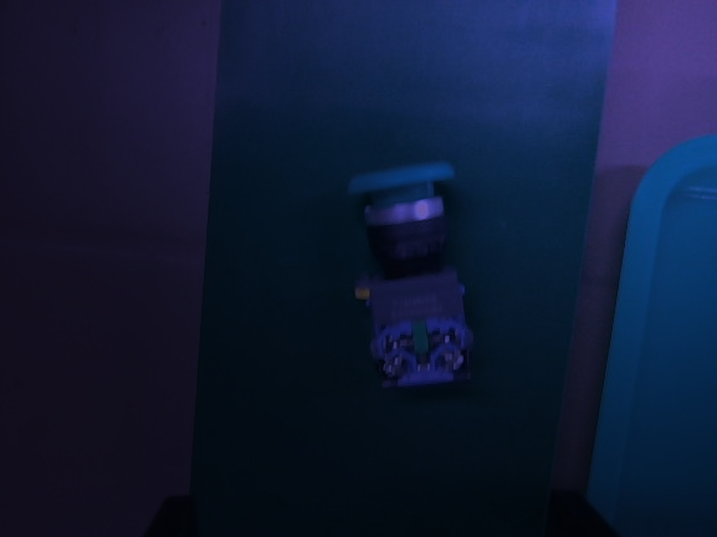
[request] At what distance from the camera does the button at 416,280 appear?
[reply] 217 mm
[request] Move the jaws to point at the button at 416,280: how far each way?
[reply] right by 21 mm and up by 60 mm
